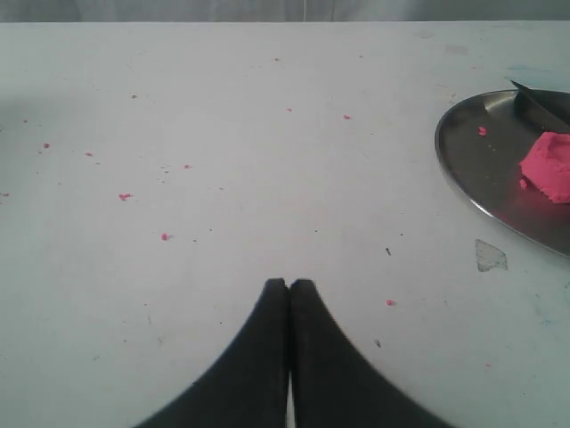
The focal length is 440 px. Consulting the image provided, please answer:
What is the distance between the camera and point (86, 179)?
380 mm

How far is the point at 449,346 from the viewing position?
26.9 cm

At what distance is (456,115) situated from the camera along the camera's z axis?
1.492 feet

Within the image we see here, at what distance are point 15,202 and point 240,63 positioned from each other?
1.028ft

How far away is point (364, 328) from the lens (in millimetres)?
276

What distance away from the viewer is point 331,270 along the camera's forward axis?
12.23 inches

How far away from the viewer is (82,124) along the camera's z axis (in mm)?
446

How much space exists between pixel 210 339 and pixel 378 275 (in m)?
0.12

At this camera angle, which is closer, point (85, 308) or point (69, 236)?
point (85, 308)

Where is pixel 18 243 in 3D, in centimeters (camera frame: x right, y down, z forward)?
(-19.3, 3.6, 32.2)

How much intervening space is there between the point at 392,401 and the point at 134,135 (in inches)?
16.21

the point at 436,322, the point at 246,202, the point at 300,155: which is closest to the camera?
the point at 436,322

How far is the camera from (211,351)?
26.2 centimetres

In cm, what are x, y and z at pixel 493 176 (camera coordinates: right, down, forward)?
(18.7, -1.6, 39.4)

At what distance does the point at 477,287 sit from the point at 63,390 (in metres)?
0.26

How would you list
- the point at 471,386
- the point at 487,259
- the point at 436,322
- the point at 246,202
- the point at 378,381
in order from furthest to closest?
1. the point at 246,202
2. the point at 487,259
3. the point at 436,322
4. the point at 471,386
5. the point at 378,381

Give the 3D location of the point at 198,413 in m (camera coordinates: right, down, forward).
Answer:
(-0.012, 0.030, 0.062)

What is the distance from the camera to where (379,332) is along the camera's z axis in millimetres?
275

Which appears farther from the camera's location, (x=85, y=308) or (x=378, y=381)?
(x=85, y=308)

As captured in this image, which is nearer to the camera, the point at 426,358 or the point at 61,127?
the point at 426,358

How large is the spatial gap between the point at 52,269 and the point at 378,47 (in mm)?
492

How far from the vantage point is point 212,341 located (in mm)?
267

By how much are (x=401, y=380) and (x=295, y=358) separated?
0.625 feet
